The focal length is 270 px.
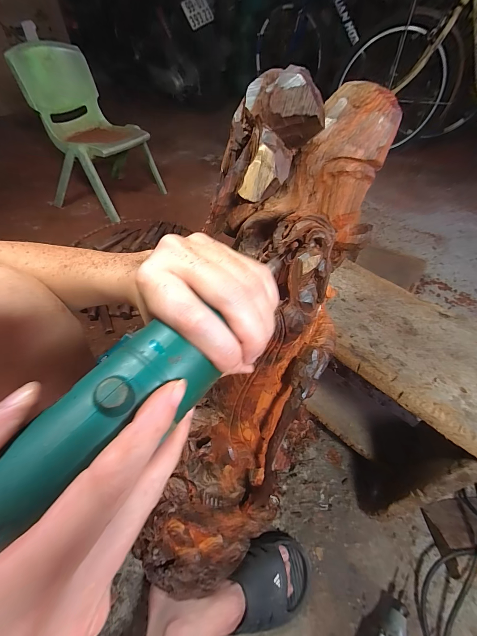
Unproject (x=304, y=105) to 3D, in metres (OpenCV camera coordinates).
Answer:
(0.039, -0.124, 0.159)

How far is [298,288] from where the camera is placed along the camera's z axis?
20.7 centimetres

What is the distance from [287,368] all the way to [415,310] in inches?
12.02

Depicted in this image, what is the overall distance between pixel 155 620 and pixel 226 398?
1.130 ft

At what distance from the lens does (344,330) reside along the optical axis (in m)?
0.392

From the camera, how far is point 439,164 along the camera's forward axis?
1.544 meters

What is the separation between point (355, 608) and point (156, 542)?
0.355m

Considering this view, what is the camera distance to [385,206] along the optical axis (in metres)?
1.297

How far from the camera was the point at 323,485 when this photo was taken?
544mm

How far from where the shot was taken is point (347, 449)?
0.592 meters

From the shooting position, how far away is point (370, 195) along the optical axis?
134.8 cm

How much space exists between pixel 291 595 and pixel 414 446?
32.3 cm

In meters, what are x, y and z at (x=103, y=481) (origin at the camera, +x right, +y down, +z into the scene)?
(-0.050, 0.060, 0.100)

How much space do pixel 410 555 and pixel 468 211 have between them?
4.765 feet

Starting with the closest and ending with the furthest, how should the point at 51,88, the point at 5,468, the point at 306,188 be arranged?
1. the point at 5,468
2. the point at 306,188
3. the point at 51,88

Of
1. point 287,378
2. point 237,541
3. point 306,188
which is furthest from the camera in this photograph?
point 237,541

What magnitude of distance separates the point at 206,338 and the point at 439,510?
0.650m

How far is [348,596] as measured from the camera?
440 millimetres

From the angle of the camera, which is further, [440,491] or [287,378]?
[440,491]

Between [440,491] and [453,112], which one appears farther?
[453,112]

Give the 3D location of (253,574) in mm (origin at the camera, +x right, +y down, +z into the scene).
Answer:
(22, 381, 404)

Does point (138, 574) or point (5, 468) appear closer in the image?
point (5, 468)

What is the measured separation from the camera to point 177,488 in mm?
298
